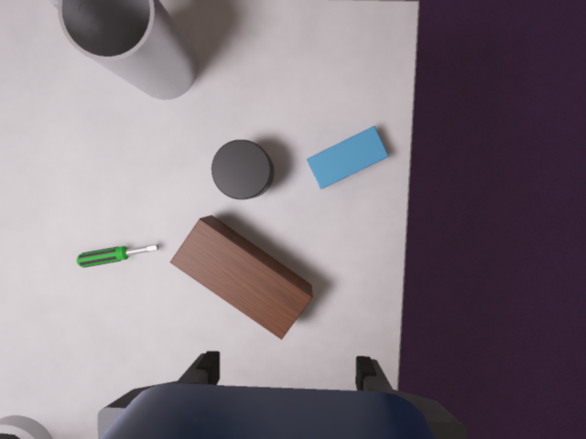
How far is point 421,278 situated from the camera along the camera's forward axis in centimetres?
131.3

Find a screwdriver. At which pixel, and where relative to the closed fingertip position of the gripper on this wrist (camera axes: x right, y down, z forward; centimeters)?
[112,255], offset (-18.9, -2.9, 21.4)

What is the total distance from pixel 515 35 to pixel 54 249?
1.511 meters

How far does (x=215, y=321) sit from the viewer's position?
393mm

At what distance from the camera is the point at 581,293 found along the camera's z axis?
1304mm

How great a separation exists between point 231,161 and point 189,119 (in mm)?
83

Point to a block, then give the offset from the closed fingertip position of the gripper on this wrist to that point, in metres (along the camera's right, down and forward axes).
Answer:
(243,275), offset (-0.046, -0.013, 0.180)

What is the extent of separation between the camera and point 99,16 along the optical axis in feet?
0.987

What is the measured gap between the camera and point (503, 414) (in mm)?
1348

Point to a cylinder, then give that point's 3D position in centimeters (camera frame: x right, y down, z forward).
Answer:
[242, 169], at (-4.9, -4.8, 33.6)

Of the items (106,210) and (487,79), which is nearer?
(106,210)

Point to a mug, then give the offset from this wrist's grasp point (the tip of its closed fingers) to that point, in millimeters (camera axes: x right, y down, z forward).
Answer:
(120,31), offset (-161, -246, 175)

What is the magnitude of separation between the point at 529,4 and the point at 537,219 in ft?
2.483

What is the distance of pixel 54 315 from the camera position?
396mm

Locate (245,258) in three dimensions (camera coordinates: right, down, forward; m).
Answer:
(-0.045, 0.037, 0.338)

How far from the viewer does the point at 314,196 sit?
1.244ft

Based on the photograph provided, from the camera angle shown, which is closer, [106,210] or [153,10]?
[153,10]

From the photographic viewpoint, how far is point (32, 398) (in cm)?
40.5

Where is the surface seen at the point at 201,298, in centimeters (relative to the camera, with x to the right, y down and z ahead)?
(-10.1, 8.8, 39.1)

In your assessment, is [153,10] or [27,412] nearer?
[153,10]

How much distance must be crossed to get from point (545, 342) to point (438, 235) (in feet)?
1.895
